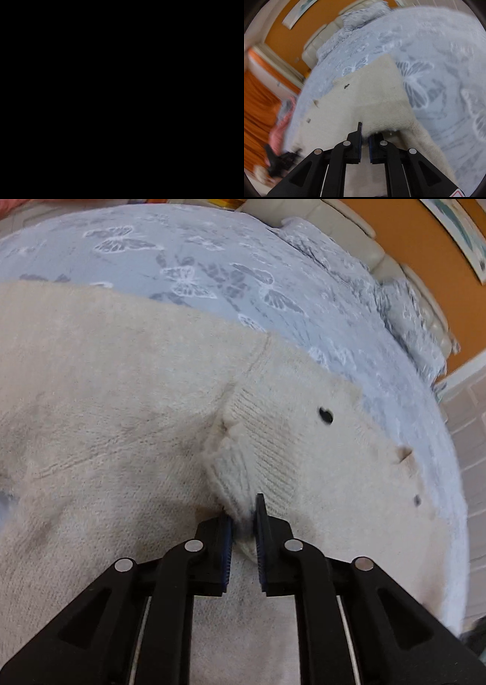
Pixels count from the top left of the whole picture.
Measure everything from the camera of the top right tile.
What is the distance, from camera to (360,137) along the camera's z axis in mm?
93

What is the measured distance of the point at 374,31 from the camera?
1.491 ft

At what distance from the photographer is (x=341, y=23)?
1.110 m

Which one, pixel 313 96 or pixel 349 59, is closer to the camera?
pixel 349 59

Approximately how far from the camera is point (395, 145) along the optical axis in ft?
0.332

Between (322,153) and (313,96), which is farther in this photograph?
(313,96)

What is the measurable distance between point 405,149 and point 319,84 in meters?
0.494

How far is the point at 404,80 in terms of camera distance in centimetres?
14.5

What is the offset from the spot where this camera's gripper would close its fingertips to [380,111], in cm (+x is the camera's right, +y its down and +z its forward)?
(2.0, -2.4, 0.3)

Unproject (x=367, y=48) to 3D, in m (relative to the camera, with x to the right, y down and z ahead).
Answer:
(0.006, -0.215, 0.331)

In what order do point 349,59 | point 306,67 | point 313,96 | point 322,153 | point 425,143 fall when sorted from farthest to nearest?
point 306,67 → point 313,96 → point 349,59 → point 425,143 → point 322,153

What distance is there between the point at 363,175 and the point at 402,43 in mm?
302

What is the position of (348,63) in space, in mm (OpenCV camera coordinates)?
(-69, -152, 350)

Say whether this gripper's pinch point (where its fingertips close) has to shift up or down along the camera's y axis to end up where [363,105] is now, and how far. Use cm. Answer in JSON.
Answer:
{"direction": "up", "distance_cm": 3.1}

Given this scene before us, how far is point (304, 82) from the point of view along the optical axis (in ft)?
5.579

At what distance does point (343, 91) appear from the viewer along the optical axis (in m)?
0.247

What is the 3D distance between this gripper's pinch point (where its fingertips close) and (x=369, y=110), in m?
0.028

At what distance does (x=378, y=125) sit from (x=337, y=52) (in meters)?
0.762

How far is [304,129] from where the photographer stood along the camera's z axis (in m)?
0.311

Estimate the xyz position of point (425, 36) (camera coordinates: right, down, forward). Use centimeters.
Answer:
(16.2, -18.0, 16.9)

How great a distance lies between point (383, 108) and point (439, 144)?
9.1 centimetres

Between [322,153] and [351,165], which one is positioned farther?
[351,165]

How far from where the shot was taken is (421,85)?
0.121 m

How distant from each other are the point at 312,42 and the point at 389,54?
176.5cm

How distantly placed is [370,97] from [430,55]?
146 mm

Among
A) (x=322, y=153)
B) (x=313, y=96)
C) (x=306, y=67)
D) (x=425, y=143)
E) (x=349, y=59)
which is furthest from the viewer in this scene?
(x=306, y=67)

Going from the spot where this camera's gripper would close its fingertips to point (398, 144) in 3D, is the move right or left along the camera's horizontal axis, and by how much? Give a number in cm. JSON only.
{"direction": "right", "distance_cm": 3.8}
